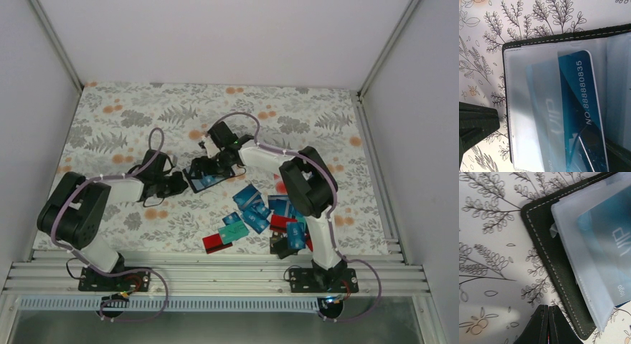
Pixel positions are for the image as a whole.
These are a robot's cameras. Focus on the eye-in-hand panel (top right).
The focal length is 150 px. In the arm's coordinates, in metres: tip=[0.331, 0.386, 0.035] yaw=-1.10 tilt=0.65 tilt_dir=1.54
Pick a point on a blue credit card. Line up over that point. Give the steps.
Blue credit card: pixel (582, 90)
Going straight down, the gripper lands at: (537, 133)
Error right in the image: about 0.031 m
Error up in the image: about 0.034 m
Image right, in the arm's axes = (cos(yaw), sin(yaw)) = (cos(-1.10), sin(-1.10)) = (0.454, -0.891)
Image up, in the arm's axes = (-sin(yaw), cos(yaw)) = (0.891, 0.454)
Move = error right * image right + error up * image up = 0.031 * (0.454, -0.891) + 0.034 * (0.891, 0.454) = (0.044, -0.012) m
Target = tip + move = (0.331, 0.386) + (0.044, -0.012) = (0.375, 0.374) m
Length of the move = sqrt(0.044^2 + (-0.012)^2) = 0.046 m
Lined up before moving (within 0.02 m)? 0.046 >= 0.02, so no
